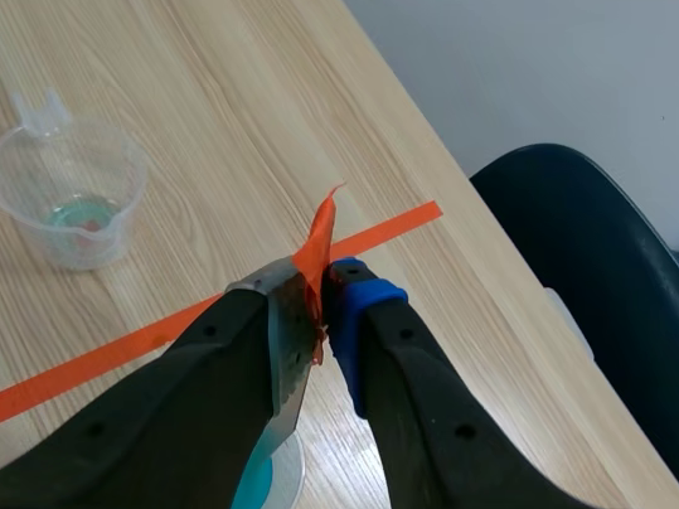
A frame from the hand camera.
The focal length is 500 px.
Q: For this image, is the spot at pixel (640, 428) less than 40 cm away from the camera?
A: no
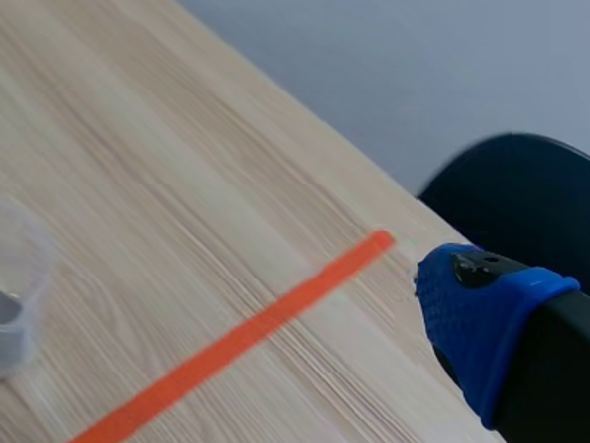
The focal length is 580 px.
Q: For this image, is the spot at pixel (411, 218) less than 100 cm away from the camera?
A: yes
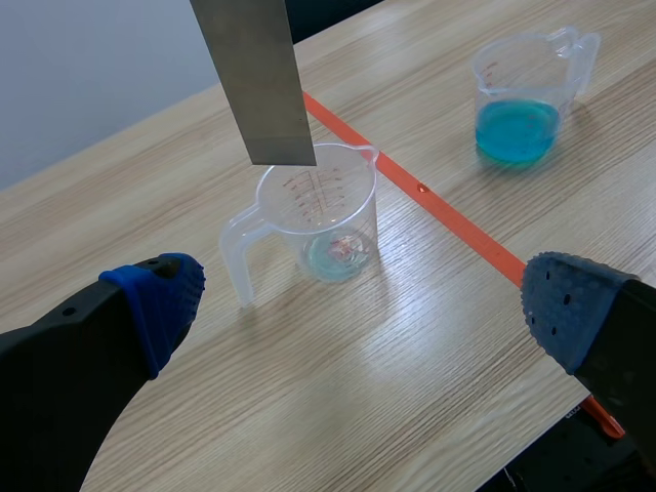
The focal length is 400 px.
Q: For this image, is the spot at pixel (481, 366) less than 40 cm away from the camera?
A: yes
